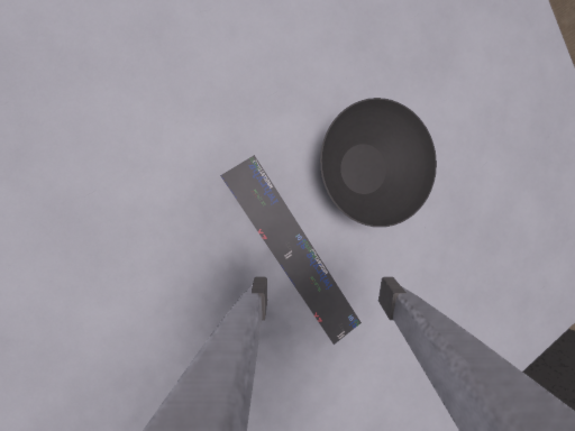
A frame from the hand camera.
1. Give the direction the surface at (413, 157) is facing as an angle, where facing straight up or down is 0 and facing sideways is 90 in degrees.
44°
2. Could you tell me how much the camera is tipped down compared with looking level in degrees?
79°
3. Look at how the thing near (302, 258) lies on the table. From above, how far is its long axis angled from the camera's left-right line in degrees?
57°
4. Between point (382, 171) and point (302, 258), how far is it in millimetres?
117 mm
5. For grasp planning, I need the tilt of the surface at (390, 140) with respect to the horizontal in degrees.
39°
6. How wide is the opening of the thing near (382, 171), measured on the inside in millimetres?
106 mm
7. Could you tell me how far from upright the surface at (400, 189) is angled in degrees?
50°
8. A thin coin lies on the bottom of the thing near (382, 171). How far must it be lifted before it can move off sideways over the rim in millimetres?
28 mm
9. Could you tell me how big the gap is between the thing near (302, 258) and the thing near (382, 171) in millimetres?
38 mm
